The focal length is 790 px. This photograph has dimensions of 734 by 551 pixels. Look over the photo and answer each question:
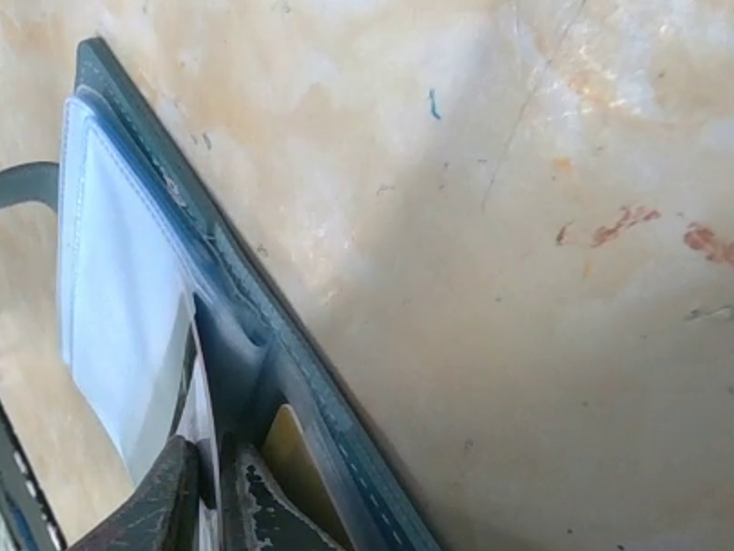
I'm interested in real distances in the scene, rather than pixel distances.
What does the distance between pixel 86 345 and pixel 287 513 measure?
0.117m

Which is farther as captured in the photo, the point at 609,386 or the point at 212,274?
the point at 212,274

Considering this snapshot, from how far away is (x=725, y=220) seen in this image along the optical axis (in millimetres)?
70

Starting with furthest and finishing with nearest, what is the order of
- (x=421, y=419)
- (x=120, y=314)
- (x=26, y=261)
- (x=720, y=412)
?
1. (x=26, y=261)
2. (x=120, y=314)
3. (x=421, y=419)
4. (x=720, y=412)

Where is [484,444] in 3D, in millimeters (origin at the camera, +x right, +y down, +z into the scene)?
(14, 21, 99)

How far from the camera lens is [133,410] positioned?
18.6 centimetres

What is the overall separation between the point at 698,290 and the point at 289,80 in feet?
0.204

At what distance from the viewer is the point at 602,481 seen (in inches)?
3.40

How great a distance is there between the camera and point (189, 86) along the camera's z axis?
13.5 cm

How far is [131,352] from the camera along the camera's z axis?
6.94 inches

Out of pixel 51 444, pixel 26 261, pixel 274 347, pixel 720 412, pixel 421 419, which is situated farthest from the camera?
pixel 51 444

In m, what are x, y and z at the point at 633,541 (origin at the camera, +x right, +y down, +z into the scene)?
(0.027, 0.028, 0.085)

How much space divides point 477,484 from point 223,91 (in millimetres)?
71

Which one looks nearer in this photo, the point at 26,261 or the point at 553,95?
the point at 553,95

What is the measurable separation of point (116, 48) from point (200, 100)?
0.034 m

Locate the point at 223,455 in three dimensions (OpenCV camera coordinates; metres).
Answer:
(-0.024, 0.030, 0.128)

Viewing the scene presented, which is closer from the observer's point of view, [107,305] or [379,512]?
[379,512]

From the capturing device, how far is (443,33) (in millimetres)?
88

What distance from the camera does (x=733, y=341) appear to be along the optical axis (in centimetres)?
7.2

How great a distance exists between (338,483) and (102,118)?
0.087 metres

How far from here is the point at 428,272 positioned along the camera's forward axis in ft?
0.326

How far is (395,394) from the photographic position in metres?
0.111

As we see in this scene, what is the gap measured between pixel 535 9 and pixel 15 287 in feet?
0.844
